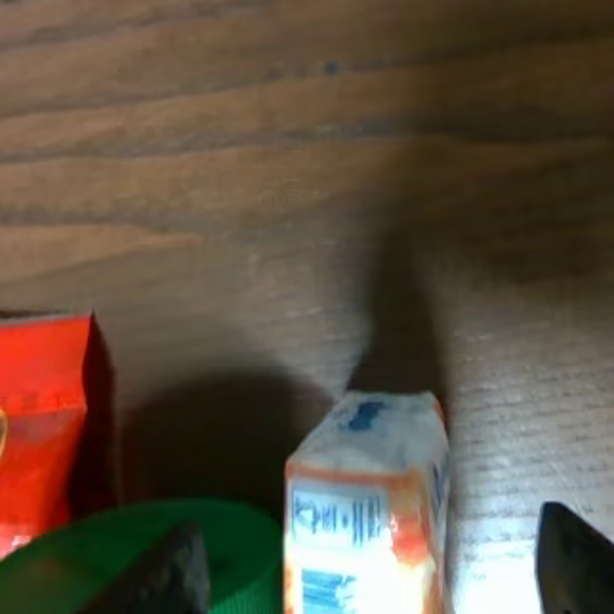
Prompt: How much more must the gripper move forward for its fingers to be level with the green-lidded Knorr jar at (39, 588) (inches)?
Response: 0.9 inches

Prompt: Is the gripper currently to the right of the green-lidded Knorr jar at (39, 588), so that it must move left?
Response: Yep

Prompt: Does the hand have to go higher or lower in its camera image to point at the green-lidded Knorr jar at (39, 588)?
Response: Down

